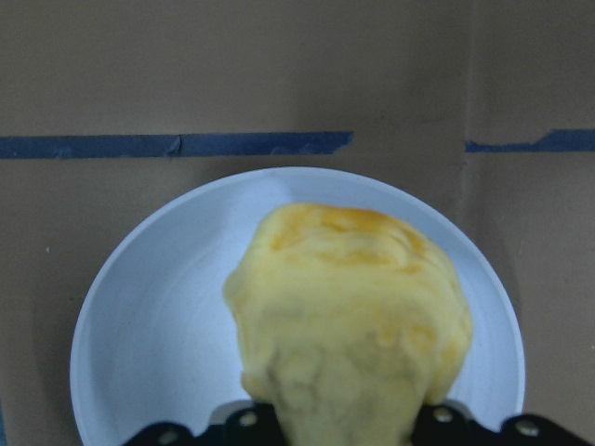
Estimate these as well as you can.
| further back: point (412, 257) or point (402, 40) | Point (402, 40) |
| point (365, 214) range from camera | 16.9 centimeters |
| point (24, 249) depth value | 20.7 centimeters |
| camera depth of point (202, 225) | 19.2 centimeters |
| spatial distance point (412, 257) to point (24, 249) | 18.0 centimeters |
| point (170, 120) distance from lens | 19.6 centimeters |
